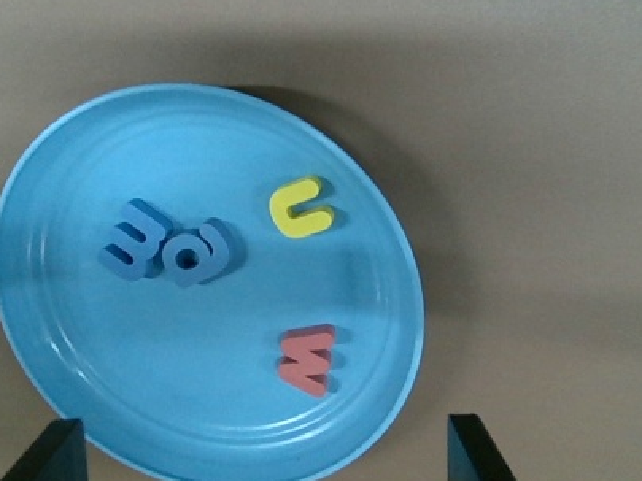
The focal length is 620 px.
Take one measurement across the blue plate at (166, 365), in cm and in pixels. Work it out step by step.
Actual size ≈ 19.5 cm
Opposite edges: (37, 141), (379, 435)
Size in pixels = sqrt((379 - 37)^2 + (435 - 141)^2) = 451 px
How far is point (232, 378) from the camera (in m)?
0.302
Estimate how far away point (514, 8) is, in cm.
23.0
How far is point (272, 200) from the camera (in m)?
0.260
